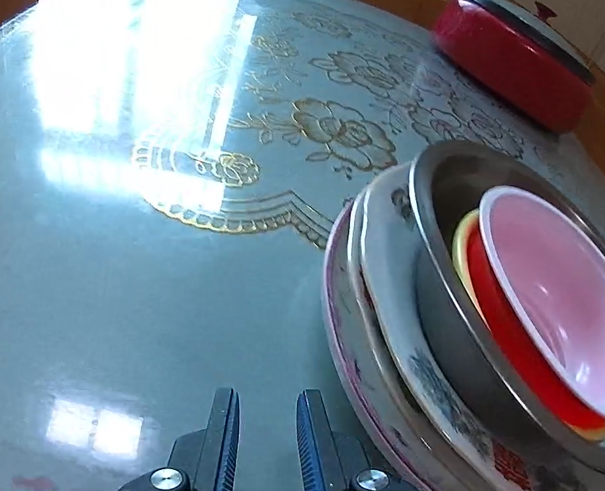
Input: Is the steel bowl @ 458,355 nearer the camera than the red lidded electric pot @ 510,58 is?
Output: Yes.
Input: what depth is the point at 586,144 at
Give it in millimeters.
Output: 1383 mm.
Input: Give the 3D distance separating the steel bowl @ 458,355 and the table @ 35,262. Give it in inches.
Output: 7.1 in.
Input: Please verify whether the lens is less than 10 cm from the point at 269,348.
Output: No.
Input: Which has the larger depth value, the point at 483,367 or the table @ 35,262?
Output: The table @ 35,262.
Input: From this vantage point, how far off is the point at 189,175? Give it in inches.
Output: 8.9 in.
